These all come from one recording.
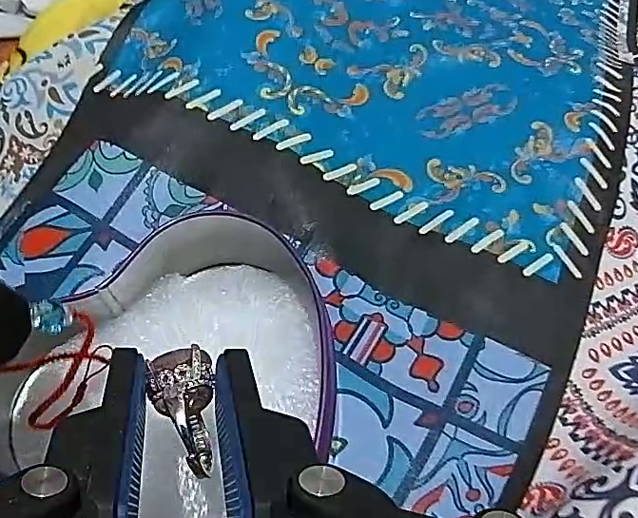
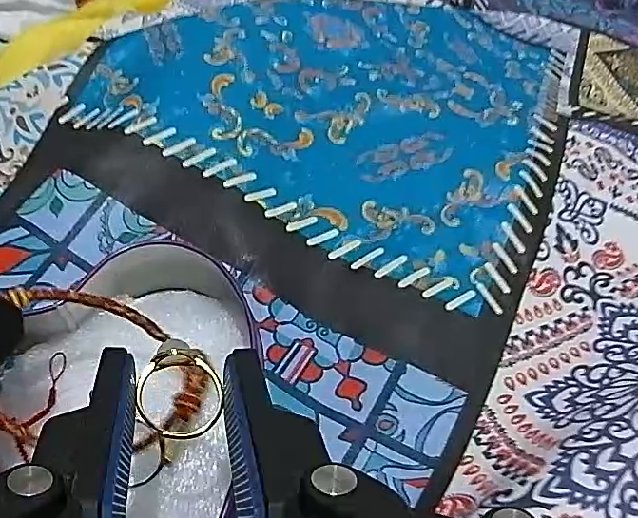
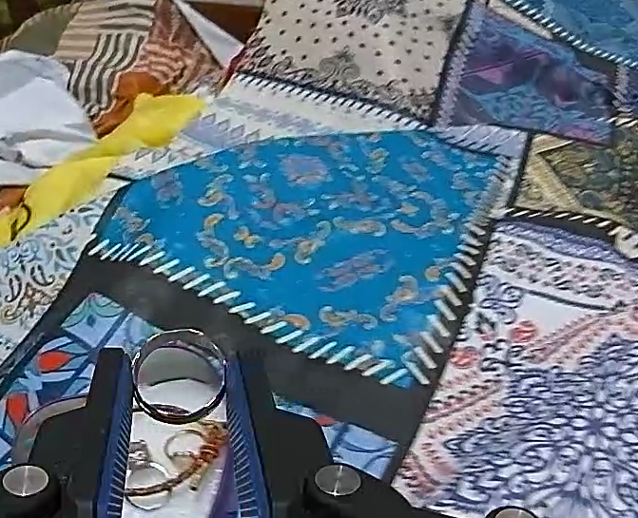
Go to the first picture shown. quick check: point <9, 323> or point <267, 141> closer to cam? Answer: Point <9, 323> is in front.
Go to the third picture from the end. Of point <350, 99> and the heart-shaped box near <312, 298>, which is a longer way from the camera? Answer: Point <350, 99> is further.
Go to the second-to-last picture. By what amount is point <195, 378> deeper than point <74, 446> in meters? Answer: 0.08 metres behind.
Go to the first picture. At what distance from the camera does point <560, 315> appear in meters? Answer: The camera is 0.19 metres from point <560, 315>.
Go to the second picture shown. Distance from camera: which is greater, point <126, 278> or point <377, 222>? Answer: That would be point <377, 222>.
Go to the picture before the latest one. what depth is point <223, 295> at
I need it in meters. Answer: The depth is 0.18 metres.
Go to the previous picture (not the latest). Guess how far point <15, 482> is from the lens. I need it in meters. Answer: Approximately 0.07 metres.
